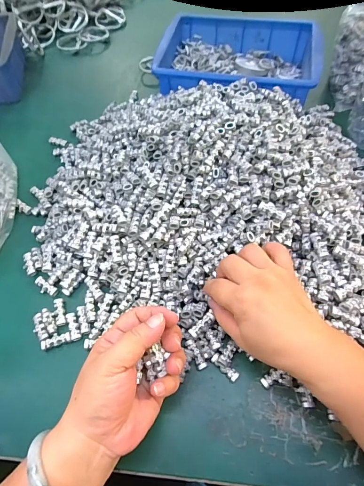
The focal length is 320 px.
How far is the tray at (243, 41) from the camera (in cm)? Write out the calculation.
Endpoints: (155, 52), (322, 65)
Actual size ~ 27.6 cm
Apparent size = sqrt((322 - 155)**2 + (65 - 52)**2) = 168 px
Distance from the camera = focal length * actual size / apparent size = 320 * 27.6 / 168 = 52.6 cm
